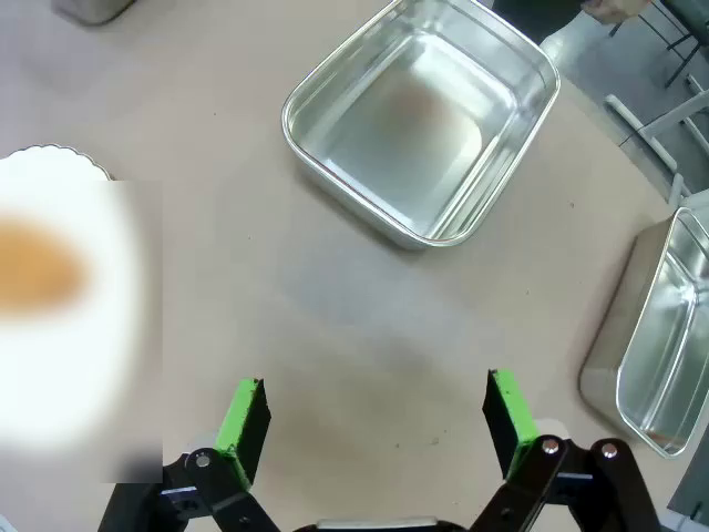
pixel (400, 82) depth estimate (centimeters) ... 27.7
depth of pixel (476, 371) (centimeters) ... 25.9
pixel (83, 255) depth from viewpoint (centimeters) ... 22.3
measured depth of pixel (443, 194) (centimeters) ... 26.8
